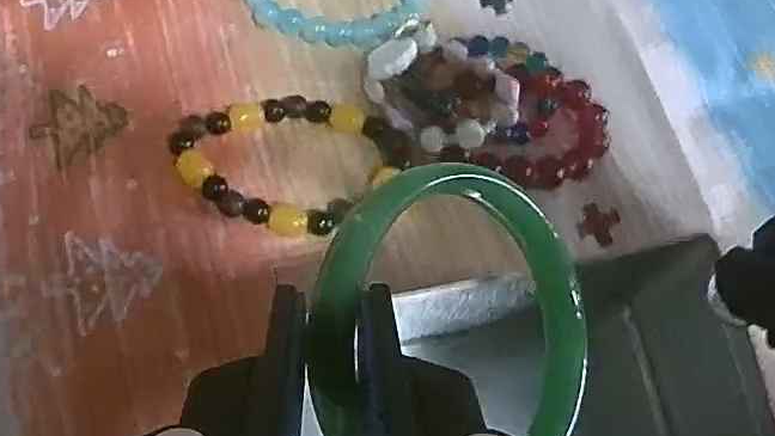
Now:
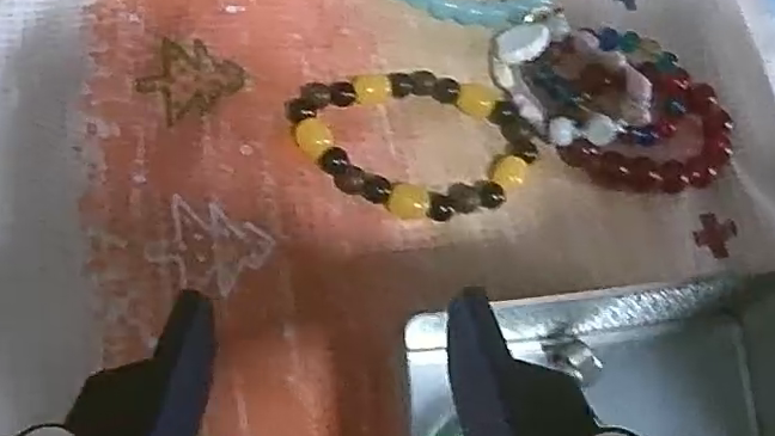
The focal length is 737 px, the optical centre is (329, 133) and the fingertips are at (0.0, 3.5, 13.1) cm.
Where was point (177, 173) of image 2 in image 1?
[68, 213]
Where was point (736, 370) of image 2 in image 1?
[631, 349]
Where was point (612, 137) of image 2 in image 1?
[484, 140]
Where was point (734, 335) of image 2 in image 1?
[625, 316]
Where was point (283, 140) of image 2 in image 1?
[166, 173]
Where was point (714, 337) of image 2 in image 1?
[606, 319]
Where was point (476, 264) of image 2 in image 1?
[357, 273]
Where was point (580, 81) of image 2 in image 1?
[452, 89]
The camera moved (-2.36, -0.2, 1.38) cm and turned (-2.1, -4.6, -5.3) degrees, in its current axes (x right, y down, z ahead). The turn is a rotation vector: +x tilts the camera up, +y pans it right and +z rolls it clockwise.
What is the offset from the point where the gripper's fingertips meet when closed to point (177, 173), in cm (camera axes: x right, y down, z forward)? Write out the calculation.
In image 1: (68, 213)
Lens distortion: too large to triangulate
Depth by eye ≈ 25.1 cm
Right of the camera = (x − centre x) × depth ÷ focal length = (177 − 329) × 25.1 ÷ 737 = -5.2 cm
Down from the camera = (y − centre y) × depth ÷ focal length = (173 − 133) × 25.1 ÷ 737 = 1.4 cm
From the fingertips = (right, down, depth) − fingertips = (-5.2, 1.4, 25.1) − (0.0, 3.5, 13.1) = (-5.2, -2.1, 12.0) cm
Between the fingers? no
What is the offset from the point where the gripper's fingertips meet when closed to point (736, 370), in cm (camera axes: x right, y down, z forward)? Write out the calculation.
In image 1: (631, 349)
Lens distortion: too large to triangulate
Depth by eye ≈ 22.2 cm
Right of the camera ≈ 14.4 cm
Down from the camera ≈ 8.4 cm
From the fingertips = (right, down, depth) − fingertips = (14.4, 8.4, 22.2) − (0.0, 3.5, 13.1) = (14.4, 4.9, 9.1) cm
Between the fingers? no
